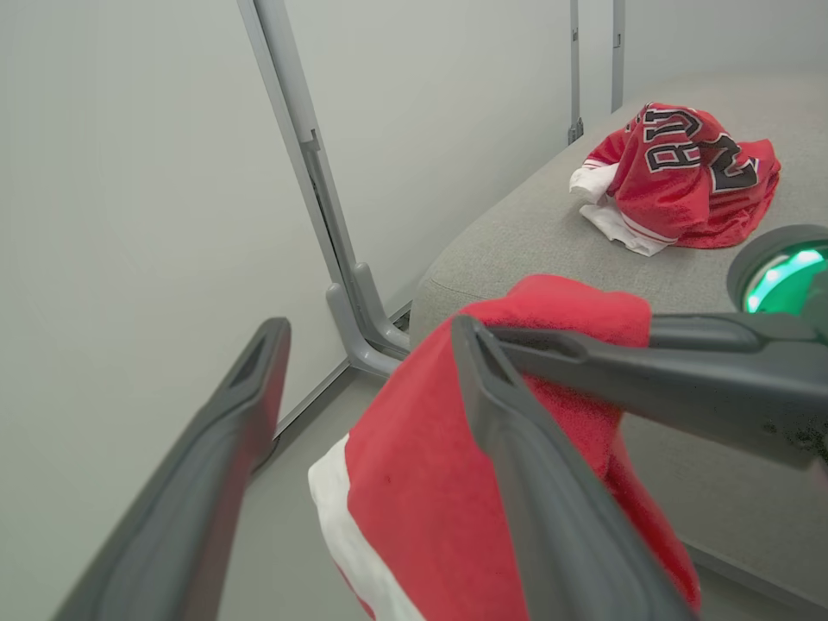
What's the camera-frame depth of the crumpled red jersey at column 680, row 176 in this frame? 37.0 cm
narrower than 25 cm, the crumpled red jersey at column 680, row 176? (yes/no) Yes
